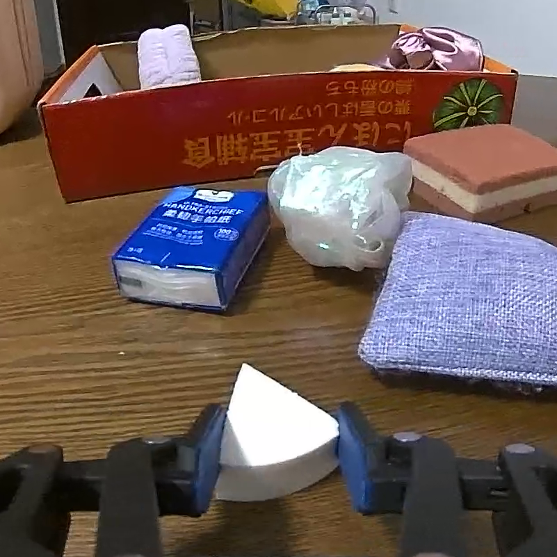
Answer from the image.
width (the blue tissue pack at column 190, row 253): 61 millimeters
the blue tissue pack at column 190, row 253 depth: 223 millimeters
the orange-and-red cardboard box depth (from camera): 308 millimeters
